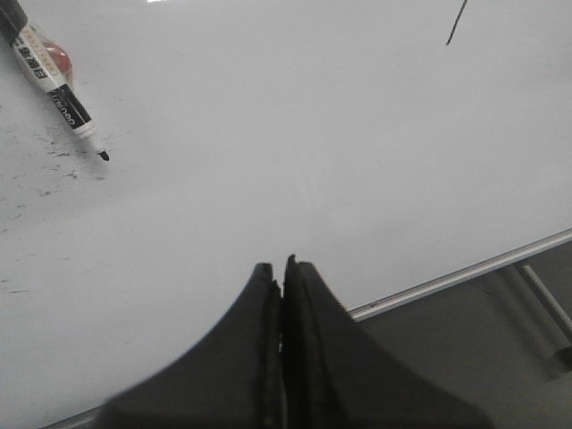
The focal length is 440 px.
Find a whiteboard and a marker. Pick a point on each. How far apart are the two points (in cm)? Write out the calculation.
Whiteboard: at (320, 131), depth ~ 38.5 cm
Marker: at (16, 30), depth ~ 26.8 cm
Offset in the image plane ~ 19.9 cm
Depth offset = 38.5 - 26.8 = 11.7 cm
Distance = sqrt(offset in the image plane**2 + depth offset**2) = sqrt(19.9**2 + 11.7**2) = 23.1 cm
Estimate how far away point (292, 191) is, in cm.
39.7
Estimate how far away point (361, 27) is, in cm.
36.4
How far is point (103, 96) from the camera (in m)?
0.321
